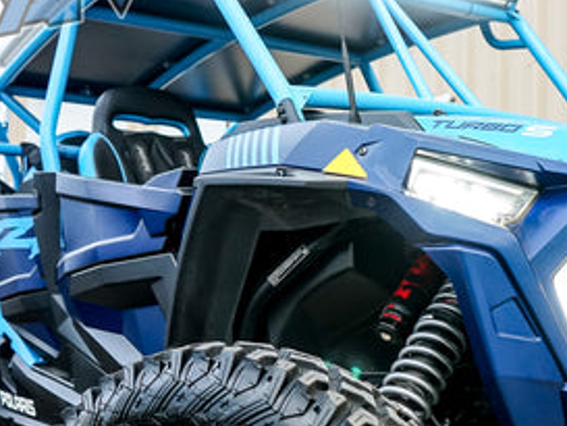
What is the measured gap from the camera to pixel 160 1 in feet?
13.3

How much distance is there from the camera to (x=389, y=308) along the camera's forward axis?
2506 mm

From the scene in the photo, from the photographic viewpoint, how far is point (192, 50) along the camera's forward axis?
4658 mm

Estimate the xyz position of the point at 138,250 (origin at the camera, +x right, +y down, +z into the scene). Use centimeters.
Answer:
(-47, 12, 329)

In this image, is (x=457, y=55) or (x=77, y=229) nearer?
(x=77, y=229)

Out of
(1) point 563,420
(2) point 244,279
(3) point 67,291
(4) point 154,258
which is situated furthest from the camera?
(3) point 67,291

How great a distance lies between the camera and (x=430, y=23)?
12.9ft

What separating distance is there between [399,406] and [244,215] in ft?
2.76

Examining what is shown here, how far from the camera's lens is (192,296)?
9.06 ft

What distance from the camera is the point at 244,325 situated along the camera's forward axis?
274 centimetres

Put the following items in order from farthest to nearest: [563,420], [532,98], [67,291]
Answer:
[532,98], [67,291], [563,420]

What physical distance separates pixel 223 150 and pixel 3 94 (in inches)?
102

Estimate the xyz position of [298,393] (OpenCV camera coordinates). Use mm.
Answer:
(28, 358, 1939)

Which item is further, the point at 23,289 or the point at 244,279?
the point at 23,289

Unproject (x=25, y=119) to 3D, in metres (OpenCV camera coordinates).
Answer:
(-1.26, -0.45, 5.11)

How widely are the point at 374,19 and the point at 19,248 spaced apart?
1778 millimetres

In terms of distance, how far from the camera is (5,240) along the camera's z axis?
4.44m

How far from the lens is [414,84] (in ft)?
11.4

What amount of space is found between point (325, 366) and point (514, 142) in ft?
2.48

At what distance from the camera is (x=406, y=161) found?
2237 millimetres

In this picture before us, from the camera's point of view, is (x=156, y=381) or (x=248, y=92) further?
(x=248, y=92)

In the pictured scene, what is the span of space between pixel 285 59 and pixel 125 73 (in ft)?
2.80

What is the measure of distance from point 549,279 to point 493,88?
5534 millimetres
